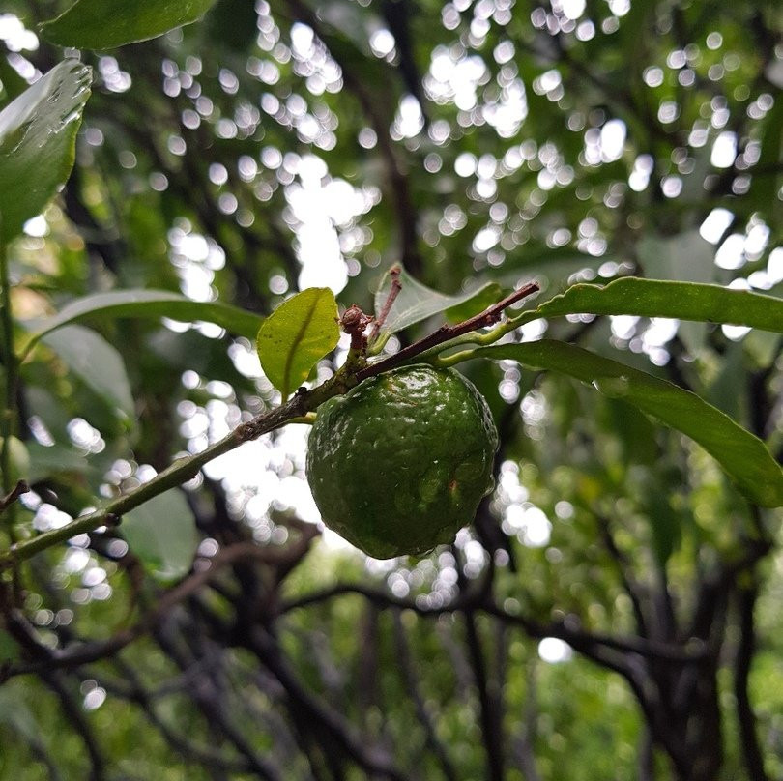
does the brown twig @ (449, 332) exceed 10 cm in distance from the camera
Yes or no?
Yes.
Between the spot at (354, 523) and the green leaf @ (147, 309), which is nearer the lens?
The spot at (354, 523).
Check: the green citrus fruit nearer than 15 cm to camera? Yes or no?
No.
What's the distance from my viewpoint to the spot at (342, 457)?
29.0 cm.
Along the viewing direction, how far away is the spot at (14, 207)?
29.9 cm.
How far does the brown twig @ (449, 332) sit from the green leaf @ (147, 309)?
11.9 cm.
If I'm looking through this camera, how far away is the spot at (79, 73)?
29.1 cm.
What distance separates the green citrus fruit @ (402, 460) from the spot at (14, 207)?
11.9 cm.
